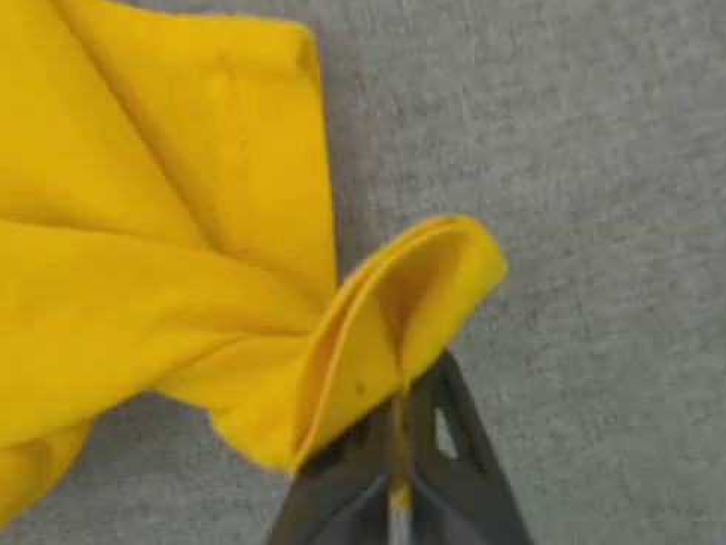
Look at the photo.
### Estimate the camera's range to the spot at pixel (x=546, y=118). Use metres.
About 0.128 m from the camera.

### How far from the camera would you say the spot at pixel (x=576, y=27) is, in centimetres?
Somewhere near 12.5 cm.

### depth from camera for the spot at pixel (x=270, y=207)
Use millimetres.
131 mm or so.

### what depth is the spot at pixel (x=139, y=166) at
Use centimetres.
That's 13.0 cm.

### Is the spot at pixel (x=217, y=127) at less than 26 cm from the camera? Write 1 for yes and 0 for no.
1

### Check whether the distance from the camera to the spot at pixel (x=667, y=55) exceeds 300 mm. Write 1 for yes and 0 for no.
0

